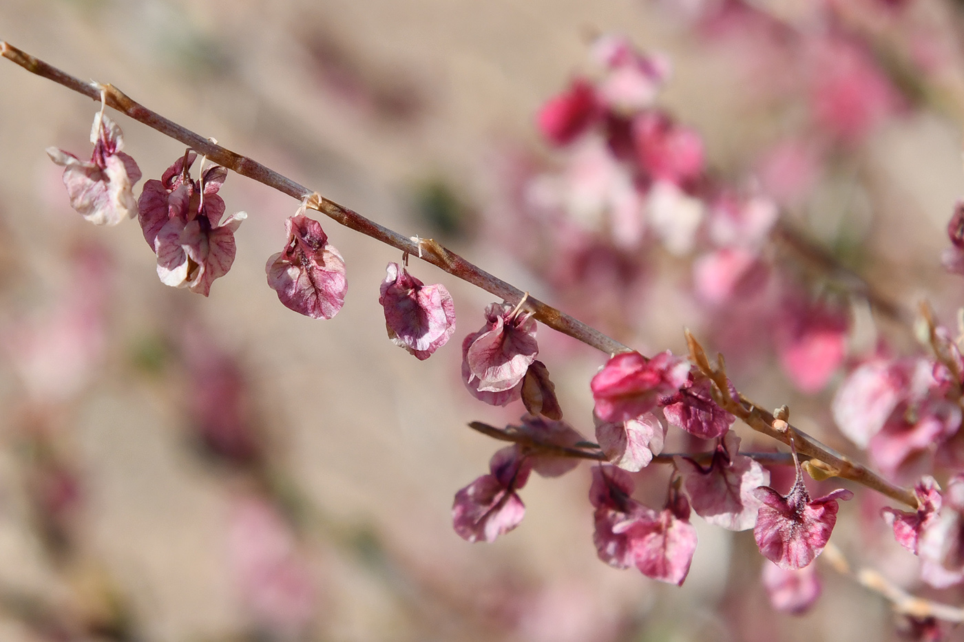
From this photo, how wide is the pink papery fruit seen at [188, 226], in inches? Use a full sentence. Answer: For the pink papery fruit seen at [188, 226], the width is 0.5 in.
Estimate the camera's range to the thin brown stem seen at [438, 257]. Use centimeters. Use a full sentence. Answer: The thin brown stem seen at [438, 257] lies at roughly 11.5 cm from the camera.
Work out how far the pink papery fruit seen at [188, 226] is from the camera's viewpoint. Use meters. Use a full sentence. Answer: Looking through the camera, the pink papery fruit seen at [188, 226] is about 0.113 m away.
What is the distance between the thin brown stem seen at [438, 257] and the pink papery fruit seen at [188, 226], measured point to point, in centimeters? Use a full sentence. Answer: The distance of the thin brown stem seen at [438, 257] from the pink papery fruit seen at [188, 226] is about 2.9 cm.
